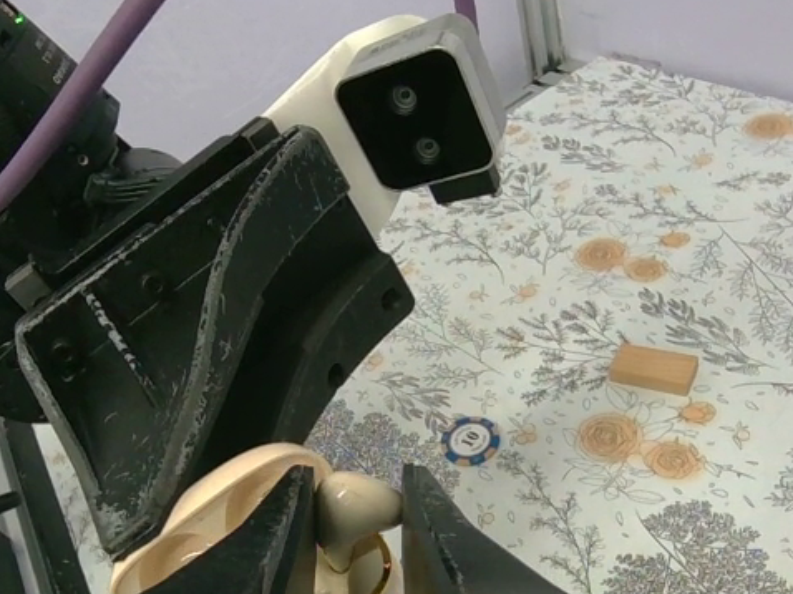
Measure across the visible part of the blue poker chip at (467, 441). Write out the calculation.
Physical span: about 3.9 cm
Endpoints: (442, 441), (500, 441)
Span in pixels = 500 - 442 = 58 px
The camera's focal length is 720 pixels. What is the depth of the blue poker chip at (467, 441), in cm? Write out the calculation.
Depth = focal length * physical span / span in pixels = 720 * 3.9 / 58 = 48.4 cm
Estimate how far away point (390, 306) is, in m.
0.23
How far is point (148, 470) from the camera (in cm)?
15.3
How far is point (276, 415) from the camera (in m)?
0.19
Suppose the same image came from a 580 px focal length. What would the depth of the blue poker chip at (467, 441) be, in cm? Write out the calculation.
Depth = focal length * physical span / span in pixels = 580 * 3.9 / 58 = 39.0 cm
